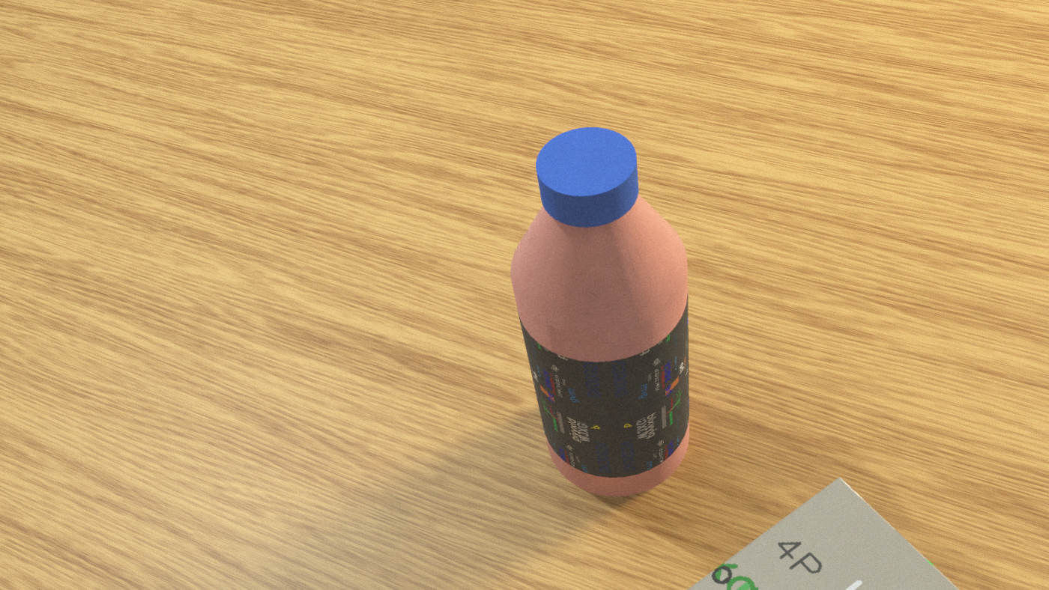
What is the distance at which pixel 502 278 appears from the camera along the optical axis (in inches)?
18.48

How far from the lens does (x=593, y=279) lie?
30.1cm

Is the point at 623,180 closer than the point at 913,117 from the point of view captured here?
Yes

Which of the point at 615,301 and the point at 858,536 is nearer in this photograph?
the point at 858,536

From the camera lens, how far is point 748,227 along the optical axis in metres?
0.469

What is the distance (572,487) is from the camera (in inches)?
15.44

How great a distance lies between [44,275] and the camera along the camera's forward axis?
0.513 meters

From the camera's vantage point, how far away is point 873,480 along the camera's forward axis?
0.377 metres

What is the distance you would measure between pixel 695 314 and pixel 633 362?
12.7cm

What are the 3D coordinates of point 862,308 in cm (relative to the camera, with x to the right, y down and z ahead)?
(14.8, 0.6, 43.0)

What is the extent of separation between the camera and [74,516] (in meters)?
0.415

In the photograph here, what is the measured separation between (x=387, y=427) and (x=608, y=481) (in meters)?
0.102

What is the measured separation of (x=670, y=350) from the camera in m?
0.330

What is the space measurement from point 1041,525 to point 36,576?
1.277 feet

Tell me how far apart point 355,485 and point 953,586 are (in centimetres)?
23.3

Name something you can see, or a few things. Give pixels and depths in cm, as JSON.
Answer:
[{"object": "bottle", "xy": [605, 317], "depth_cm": 30.5}]

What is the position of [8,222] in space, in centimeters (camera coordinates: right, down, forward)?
(-28.6, -4.0, 54.5)

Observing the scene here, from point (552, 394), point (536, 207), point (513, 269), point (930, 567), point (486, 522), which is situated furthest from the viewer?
point (536, 207)
